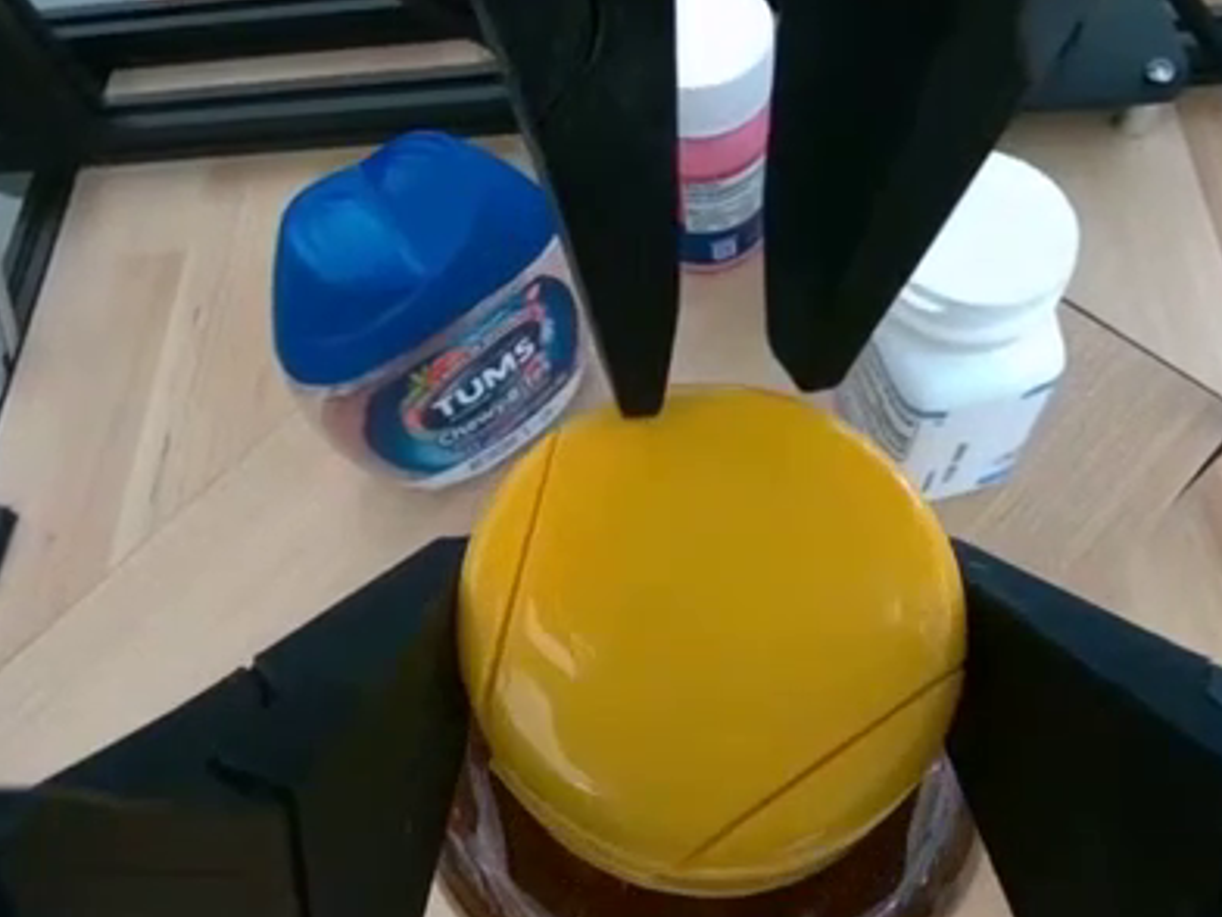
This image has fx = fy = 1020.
Prompt: If the picture loses rows of pixels from its bottom, does the pink-labelled bottle seen at (721, 7) outlast the blue-capped bottle seen at (422, 291)?
Response: yes

Prompt: A person faces the camera. To push the white bottle seen at (942, 394) toward the pink-labelled bottle seen at (721, 7), which way should they slide it, their left or right?
Response: right

Prompt: To shift a digital zoom from framing the white bottle seen at (942, 394) to framing the blue-capped bottle seen at (422, 291), which horizontal direction must the view pan in the image, left or right?
Response: left

Prompt: If the items were numbered upward starting from the bottom of the picture, which of the blue-capped bottle seen at (422, 291) or the yellow cap seen at (715, 616) gets the larger number?
Response: the blue-capped bottle

Prompt: Which way could the yellow cap seen at (715, 616) slide in the image and risk hitting the blue-capped bottle seen at (422, 291), left or right?
Response: left

